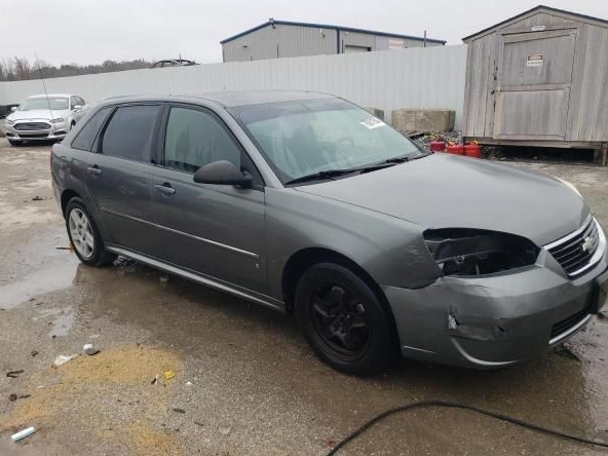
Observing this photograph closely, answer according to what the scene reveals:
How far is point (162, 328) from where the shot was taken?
4.12m

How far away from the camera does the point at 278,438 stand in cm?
278

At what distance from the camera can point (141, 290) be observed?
4904mm

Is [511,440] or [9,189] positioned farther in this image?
[9,189]

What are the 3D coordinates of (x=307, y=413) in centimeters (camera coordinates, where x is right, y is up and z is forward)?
(2, -103, 298)

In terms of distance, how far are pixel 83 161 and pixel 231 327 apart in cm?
227

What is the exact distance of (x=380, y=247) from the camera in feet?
9.39

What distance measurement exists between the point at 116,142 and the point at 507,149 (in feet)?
29.8

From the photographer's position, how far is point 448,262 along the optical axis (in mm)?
2760

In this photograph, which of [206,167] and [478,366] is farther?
[206,167]

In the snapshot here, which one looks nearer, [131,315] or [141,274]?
[131,315]

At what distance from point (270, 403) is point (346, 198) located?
126 cm

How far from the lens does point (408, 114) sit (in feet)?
45.6

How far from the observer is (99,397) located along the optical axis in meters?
3.23

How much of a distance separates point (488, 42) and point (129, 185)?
27.5 ft

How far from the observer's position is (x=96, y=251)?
17.5 ft

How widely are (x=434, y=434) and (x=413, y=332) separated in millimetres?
527

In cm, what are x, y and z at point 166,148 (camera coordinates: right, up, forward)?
(-108, 63, 427)

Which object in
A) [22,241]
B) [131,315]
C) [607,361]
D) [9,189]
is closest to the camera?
[607,361]

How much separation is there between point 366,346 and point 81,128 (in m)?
3.75

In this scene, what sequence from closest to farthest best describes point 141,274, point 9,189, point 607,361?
1. point 607,361
2. point 141,274
3. point 9,189

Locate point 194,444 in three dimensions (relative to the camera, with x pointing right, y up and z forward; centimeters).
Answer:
(-56, -111, 277)

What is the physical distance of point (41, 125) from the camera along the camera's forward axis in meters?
18.0
